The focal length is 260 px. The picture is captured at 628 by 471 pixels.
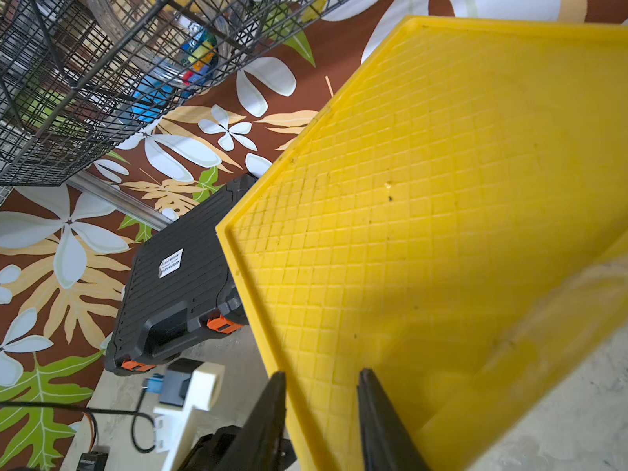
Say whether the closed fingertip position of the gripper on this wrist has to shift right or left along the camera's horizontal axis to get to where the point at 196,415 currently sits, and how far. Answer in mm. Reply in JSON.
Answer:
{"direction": "left", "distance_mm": 108}

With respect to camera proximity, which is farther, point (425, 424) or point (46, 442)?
point (46, 442)

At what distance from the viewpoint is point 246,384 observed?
405 mm

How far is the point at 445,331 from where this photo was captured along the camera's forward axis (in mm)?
96

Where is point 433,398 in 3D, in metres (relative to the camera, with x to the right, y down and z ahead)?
(0.041, 0.052, 0.090)

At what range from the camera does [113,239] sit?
73.9 centimetres

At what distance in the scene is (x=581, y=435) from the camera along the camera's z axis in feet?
0.679

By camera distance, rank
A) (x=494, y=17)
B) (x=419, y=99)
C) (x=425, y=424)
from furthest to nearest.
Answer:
(x=494, y=17)
(x=419, y=99)
(x=425, y=424)

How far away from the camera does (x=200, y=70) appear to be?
19.3 cm

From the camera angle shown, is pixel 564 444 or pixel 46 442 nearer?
pixel 564 444

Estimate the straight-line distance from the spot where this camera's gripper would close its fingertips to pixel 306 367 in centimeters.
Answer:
2.7

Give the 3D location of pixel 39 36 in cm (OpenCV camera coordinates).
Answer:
(-33.8, -22.8, 33.3)

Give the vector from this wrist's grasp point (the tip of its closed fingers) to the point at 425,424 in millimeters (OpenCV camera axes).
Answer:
(33, 7, -10)

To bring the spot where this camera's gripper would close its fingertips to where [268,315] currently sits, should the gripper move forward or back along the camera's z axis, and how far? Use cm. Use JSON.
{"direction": "forward", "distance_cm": 5.1}

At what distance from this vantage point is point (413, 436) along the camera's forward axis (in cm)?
8.6

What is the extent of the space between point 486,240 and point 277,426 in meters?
0.096

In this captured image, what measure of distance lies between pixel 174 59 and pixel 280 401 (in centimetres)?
21.7

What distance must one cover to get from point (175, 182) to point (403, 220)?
25.43 inches

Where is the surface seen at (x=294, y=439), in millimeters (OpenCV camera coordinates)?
(-8, 77, 107)

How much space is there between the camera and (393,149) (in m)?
0.147

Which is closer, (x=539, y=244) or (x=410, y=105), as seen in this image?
(x=539, y=244)

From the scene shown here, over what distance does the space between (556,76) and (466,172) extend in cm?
5.4

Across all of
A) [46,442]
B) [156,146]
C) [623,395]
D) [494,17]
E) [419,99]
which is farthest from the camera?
[46,442]

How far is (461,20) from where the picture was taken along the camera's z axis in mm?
153

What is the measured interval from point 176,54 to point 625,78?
24.3 centimetres

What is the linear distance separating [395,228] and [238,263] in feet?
0.338

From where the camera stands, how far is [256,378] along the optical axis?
1.310 feet
